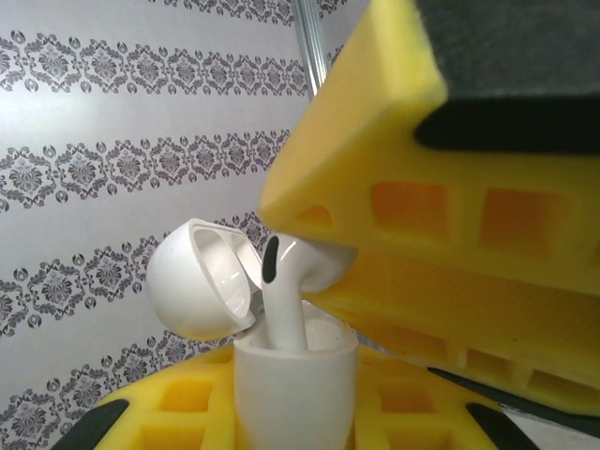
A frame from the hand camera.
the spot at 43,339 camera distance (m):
0.422
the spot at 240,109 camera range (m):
0.630
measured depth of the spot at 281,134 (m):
0.690
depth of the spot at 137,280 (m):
0.498
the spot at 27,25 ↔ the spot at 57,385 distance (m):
0.427
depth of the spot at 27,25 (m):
0.434
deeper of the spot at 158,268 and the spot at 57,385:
spot at 57,385
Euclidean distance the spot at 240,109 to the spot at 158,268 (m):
0.608
